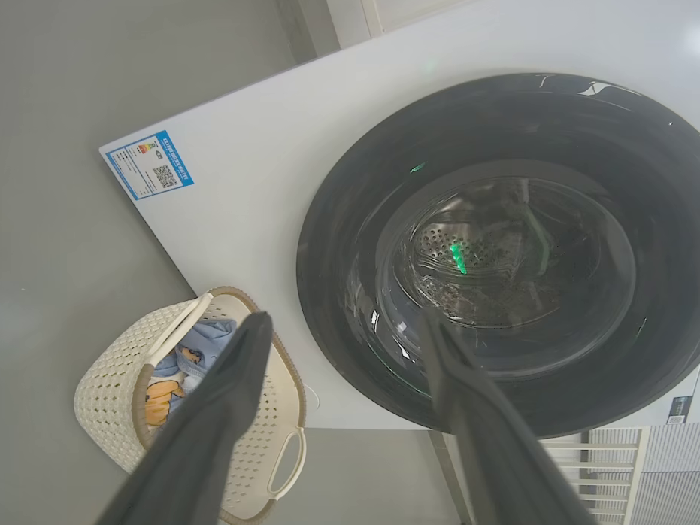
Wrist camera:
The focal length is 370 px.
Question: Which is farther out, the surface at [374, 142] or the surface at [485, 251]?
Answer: surface at [485, 251]

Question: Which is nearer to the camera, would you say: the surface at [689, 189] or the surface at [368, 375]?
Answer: surface at [689, 189]

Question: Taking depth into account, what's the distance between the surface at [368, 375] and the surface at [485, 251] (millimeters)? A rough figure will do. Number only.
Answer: 228

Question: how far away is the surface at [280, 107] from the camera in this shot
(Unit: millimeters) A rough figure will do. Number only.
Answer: 357

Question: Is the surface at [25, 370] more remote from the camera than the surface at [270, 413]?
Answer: No.

